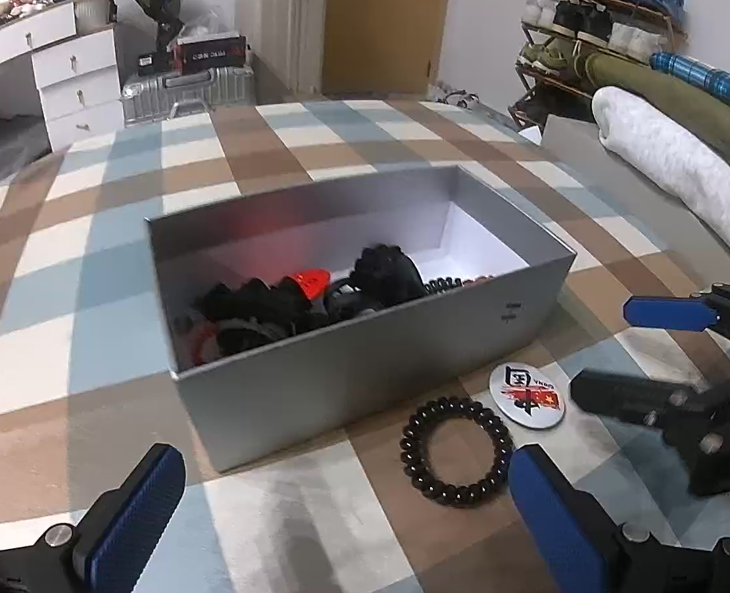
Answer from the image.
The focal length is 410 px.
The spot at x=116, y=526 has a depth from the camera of 6.2 cm.
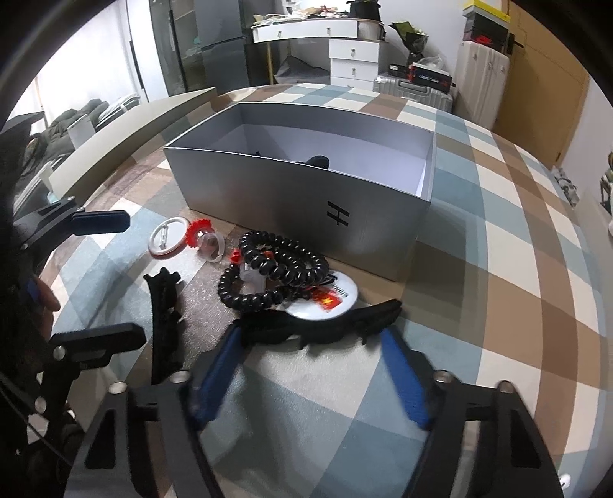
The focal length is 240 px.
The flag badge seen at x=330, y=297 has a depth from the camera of 12.2 cm.
